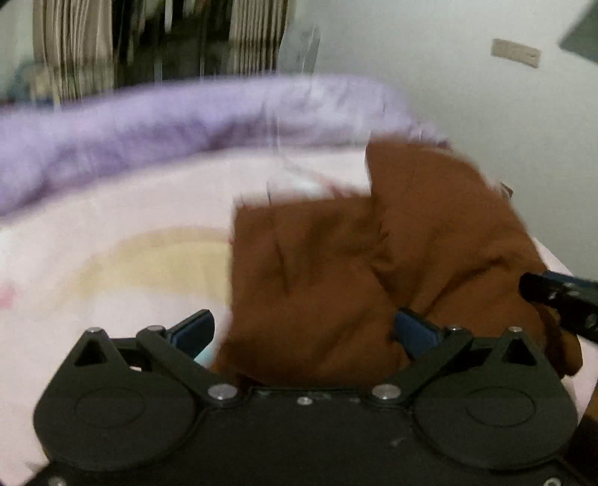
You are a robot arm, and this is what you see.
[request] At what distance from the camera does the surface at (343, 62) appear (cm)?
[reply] Maybe 175.3 cm.
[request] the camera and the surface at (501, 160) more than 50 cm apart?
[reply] yes
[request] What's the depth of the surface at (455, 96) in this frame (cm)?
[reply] Estimated at 109.9 cm.
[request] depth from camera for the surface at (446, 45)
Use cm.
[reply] 100.9 cm, roughly.
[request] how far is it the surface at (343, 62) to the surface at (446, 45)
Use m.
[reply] Close to 0.928 m.
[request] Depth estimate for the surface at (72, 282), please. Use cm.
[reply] Somewhere near 22.0 cm.
